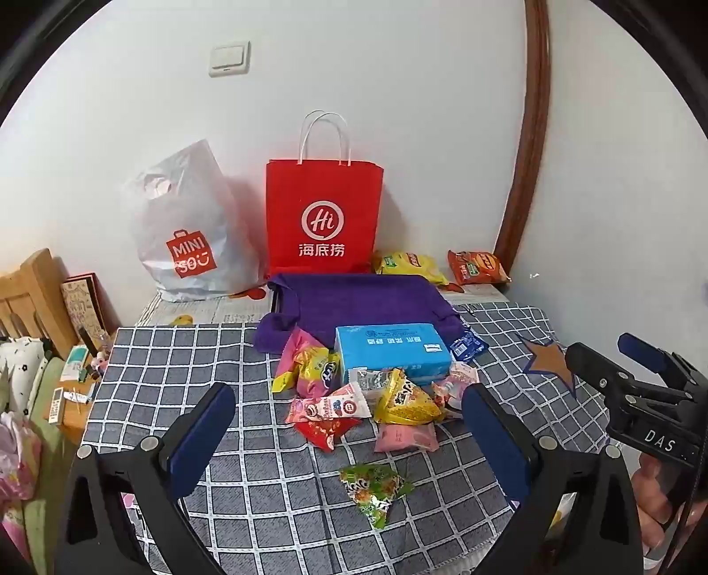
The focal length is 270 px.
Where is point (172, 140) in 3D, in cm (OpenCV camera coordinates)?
(-39.0, -36.8, 42.4)

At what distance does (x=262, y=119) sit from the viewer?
0.457 metres

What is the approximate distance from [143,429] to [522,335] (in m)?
0.700

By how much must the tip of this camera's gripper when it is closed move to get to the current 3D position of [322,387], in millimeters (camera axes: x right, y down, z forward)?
(-32, 64, 189)

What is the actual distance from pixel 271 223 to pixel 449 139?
48.4cm

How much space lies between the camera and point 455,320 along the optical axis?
47.3 cm

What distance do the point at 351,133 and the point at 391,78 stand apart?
17.3cm

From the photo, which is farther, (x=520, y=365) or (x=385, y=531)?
(x=520, y=365)

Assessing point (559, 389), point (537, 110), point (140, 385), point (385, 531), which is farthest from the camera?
point (537, 110)

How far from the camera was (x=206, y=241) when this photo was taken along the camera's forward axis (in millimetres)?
456

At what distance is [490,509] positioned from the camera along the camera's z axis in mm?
217

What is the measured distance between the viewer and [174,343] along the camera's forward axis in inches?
15.29

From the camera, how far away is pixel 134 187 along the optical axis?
34.6 centimetres

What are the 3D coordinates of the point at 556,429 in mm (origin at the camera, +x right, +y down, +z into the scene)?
(321, 191, 298)

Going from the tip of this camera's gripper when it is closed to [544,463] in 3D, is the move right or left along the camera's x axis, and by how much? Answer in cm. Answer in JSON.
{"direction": "right", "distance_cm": 5.5}

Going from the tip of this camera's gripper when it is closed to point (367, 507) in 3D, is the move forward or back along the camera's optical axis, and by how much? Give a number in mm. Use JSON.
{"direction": "forward", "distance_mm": 82}

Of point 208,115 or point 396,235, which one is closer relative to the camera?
point 208,115

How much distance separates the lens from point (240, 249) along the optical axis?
1.666 ft

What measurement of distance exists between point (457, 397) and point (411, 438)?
0.070 meters

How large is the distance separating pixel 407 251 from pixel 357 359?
46.9 centimetres

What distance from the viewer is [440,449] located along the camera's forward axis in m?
0.282

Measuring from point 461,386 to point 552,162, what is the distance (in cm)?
68.6

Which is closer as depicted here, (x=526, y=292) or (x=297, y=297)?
(x=297, y=297)

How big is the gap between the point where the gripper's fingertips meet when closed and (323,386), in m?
0.202

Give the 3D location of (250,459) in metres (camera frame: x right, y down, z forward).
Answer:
(-0.110, 0.172, 0.256)

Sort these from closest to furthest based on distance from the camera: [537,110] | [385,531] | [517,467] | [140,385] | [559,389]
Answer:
[517,467]
[385,531]
[140,385]
[559,389]
[537,110]

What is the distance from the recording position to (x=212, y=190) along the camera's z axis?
1.338ft
